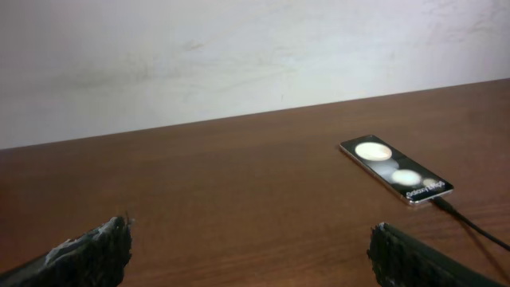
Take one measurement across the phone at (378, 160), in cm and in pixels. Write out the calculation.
True size: about 16.7 cm
Endpoints: (347, 141), (434, 196)
Size in pixels = sqrt((434 - 347)^2 + (196 - 141)^2) = 103 px
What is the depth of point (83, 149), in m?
0.555
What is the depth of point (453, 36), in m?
0.597
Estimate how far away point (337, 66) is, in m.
0.599
